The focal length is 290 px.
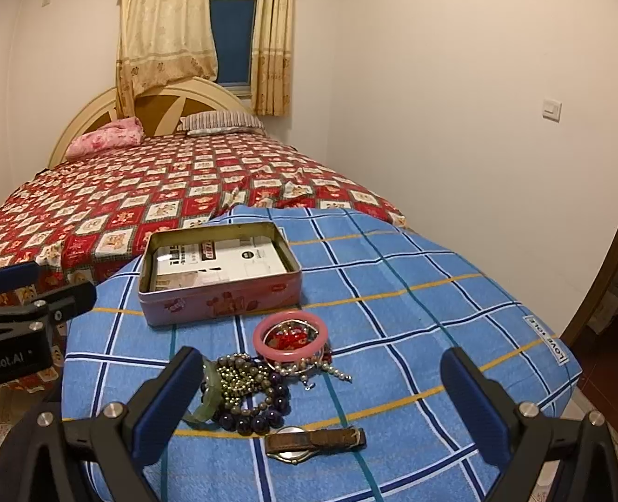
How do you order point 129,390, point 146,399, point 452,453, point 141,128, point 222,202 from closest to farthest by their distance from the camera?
point 146,399 < point 452,453 < point 129,390 < point 222,202 < point 141,128

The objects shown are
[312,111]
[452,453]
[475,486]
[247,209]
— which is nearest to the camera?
[475,486]

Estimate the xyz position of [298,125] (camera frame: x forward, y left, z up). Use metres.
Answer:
(2.441, 0.100, 1.158)

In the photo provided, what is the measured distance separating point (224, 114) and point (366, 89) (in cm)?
107.7

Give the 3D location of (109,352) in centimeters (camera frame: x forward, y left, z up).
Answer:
(24.0, 21.8, -10.5)

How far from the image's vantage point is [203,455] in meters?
0.169

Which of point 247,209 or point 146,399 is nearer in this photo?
point 146,399

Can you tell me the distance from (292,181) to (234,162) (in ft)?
1.412

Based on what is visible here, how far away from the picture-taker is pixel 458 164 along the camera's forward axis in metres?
1.271

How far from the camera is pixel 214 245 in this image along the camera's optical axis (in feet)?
1.422

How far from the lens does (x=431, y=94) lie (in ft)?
4.325

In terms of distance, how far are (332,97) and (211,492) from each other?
2715 mm

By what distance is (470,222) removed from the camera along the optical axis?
1.262m

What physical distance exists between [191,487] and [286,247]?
31.1cm

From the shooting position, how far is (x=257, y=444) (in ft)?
0.612

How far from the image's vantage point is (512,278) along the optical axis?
105.9cm

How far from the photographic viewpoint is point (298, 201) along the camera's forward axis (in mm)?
656

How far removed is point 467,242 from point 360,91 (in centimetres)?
140.9

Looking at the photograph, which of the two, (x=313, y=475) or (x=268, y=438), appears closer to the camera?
(x=313, y=475)

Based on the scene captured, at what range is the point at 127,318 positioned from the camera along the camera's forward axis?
29.0 cm

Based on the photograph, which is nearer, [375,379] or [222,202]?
[375,379]

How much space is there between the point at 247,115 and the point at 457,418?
223.6 centimetres

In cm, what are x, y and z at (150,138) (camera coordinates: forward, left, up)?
(188.1, 125.6, 90.5)
